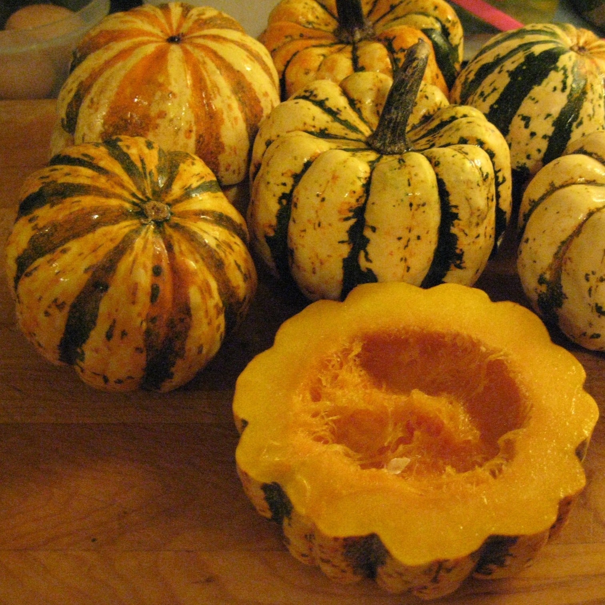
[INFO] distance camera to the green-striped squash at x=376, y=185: 34 cm
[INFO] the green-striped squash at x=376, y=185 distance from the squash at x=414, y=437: 9 cm
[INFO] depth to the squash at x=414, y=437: 33 cm
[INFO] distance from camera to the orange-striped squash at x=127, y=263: 32 cm
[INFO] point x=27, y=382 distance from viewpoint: 36 cm
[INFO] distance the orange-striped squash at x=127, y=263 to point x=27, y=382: 8 cm
